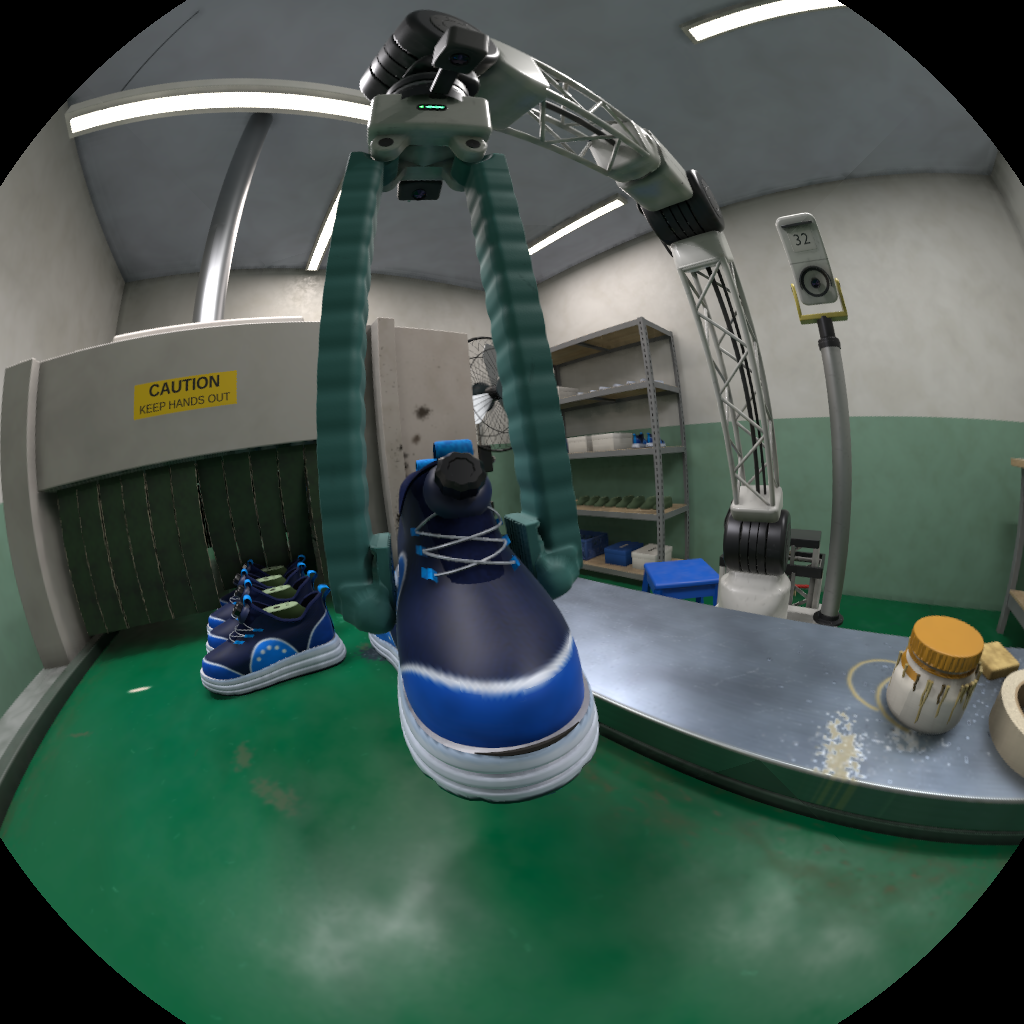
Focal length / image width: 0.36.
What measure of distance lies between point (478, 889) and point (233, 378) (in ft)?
2.36

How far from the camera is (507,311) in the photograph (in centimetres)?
16.8

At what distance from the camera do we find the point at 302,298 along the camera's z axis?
2.17m

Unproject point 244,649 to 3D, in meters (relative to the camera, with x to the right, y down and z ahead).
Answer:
(-0.319, 0.164, 0.333)

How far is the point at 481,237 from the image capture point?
0.17 metres

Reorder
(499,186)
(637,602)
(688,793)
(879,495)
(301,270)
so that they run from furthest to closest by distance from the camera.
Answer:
(301,270)
(879,495)
(637,602)
(688,793)
(499,186)

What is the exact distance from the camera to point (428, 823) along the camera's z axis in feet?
0.60

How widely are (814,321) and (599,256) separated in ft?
8.67

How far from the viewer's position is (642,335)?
6.636 feet

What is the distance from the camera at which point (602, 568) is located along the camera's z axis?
8.618ft

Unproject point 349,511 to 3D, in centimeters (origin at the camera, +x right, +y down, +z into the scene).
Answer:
(-7.5, 0.0, 15.7)

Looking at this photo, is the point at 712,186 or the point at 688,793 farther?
the point at 712,186

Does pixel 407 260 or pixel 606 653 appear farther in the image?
pixel 407 260

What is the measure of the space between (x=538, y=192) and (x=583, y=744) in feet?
8.76

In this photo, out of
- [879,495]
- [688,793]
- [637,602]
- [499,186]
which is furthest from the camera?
[879,495]

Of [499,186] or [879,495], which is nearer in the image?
[499,186]

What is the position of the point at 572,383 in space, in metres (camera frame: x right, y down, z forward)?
(0.540, -1.147, 3.099)

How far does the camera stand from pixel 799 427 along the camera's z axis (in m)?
1.73

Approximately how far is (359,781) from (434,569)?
22.2 centimetres

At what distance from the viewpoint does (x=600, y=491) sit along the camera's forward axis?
308.0 cm

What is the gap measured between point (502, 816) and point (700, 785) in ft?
0.47

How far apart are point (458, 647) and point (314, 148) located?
2.28m

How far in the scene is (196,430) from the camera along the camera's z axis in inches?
17.13
